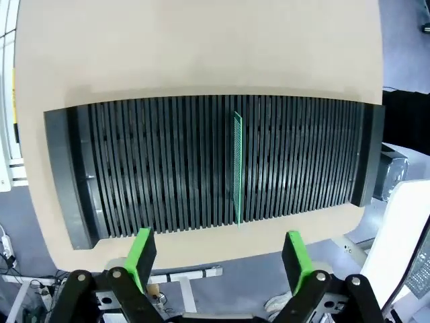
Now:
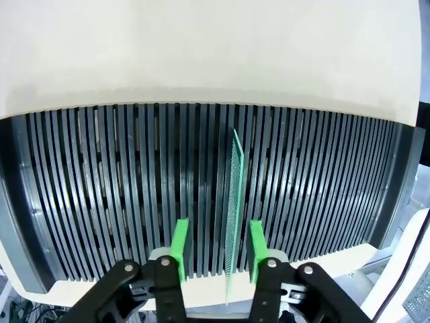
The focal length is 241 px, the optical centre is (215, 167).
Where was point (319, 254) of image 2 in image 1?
[308, 209]
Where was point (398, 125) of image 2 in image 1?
[360, 104]
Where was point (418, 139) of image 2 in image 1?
[379, 114]
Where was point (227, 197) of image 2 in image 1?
[233, 160]
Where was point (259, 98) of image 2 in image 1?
[250, 89]
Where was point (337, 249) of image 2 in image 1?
[323, 206]
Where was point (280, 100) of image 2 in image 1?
[265, 90]
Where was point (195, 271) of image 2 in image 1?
[212, 223]
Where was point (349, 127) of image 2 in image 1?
[317, 107]
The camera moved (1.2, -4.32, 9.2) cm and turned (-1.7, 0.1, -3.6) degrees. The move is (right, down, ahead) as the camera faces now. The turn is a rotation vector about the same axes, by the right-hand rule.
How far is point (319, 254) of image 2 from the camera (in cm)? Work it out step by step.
Match in image 1: (308, 209)
Lens distortion: too large to triangulate
Depth ~ 27.7 cm
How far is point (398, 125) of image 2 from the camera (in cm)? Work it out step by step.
Match in image 1: (360, 104)
Lens distortion: too large to triangulate
Depth ~ 23.7 cm
